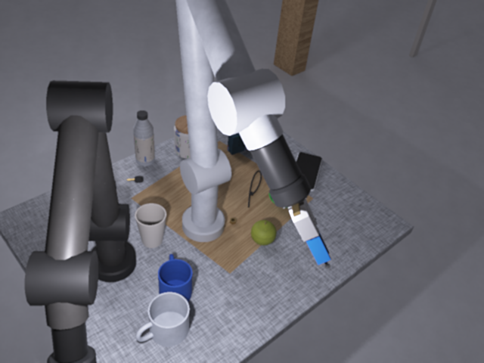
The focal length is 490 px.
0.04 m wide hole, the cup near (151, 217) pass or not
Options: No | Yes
No
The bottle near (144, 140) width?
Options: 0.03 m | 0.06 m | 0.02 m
0.06 m
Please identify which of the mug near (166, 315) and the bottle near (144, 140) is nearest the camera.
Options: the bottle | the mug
the mug
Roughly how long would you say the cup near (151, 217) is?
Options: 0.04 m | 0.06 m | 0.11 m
0.11 m
